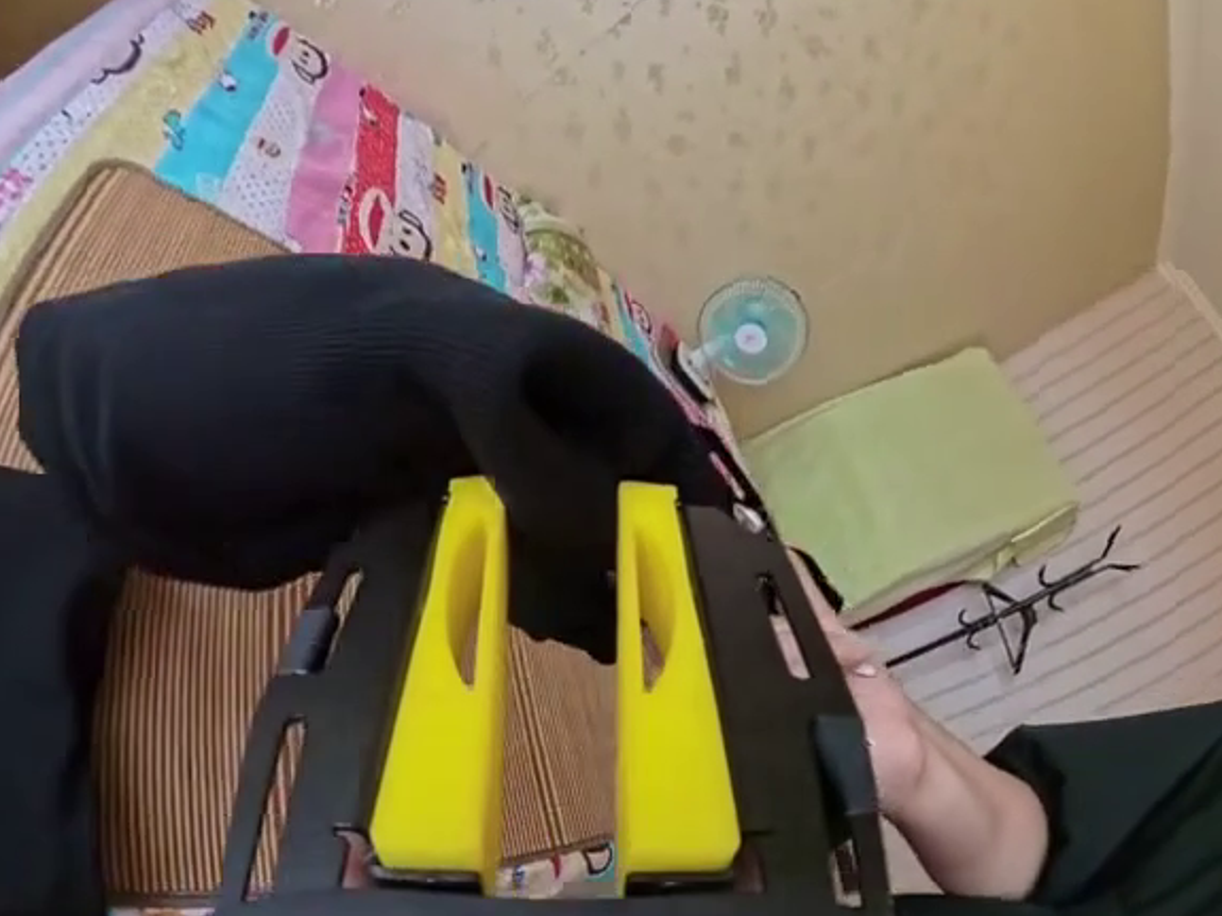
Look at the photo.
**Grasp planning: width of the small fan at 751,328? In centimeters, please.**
34.5cm

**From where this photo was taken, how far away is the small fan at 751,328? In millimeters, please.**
I'd say 1856mm.

